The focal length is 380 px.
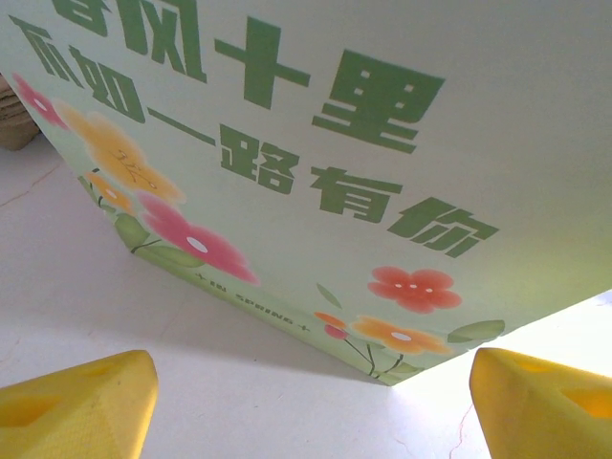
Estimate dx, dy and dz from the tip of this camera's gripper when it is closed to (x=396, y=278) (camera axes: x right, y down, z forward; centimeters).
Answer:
(2.7, -1.9, 2.7)

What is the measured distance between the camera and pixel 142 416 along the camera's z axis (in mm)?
88

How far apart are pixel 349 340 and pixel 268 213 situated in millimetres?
112

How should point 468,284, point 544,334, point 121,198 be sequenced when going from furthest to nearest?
point 544,334, point 121,198, point 468,284

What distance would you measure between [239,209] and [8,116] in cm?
24.4

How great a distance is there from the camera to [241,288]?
21.3 centimetres

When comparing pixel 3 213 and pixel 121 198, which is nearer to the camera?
pixel 121 198

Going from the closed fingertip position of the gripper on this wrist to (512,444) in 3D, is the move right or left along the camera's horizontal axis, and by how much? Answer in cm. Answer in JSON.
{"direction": "right", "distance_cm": 4.1}

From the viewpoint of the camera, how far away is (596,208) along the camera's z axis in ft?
0.228

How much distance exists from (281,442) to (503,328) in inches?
6.36

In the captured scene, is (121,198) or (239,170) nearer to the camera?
(239,170)

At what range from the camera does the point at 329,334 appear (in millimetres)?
211

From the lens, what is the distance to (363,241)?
110 mm

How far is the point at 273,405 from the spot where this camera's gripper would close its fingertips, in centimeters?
16.0

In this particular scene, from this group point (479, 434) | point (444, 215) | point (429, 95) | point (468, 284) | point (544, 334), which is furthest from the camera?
point (544, 334)

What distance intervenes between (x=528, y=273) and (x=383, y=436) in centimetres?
18.2

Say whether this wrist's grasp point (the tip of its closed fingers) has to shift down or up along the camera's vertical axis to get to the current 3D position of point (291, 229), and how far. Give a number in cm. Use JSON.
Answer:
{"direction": "up", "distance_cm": 3.5}

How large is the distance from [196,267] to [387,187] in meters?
0.163

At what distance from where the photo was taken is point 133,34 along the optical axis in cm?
8.0

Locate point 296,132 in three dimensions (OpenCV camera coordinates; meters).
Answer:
(-0.002, -0.021, 0.083)

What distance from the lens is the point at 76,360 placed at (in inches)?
9.20

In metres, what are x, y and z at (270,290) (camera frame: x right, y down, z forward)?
(-0.018, 0.031, 0.191)

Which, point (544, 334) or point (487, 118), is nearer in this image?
point (487, 118)

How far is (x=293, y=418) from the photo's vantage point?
23.1 cm

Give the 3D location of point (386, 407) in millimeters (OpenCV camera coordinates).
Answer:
(51, 115, 240)

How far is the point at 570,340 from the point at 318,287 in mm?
234

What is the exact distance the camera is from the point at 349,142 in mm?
79
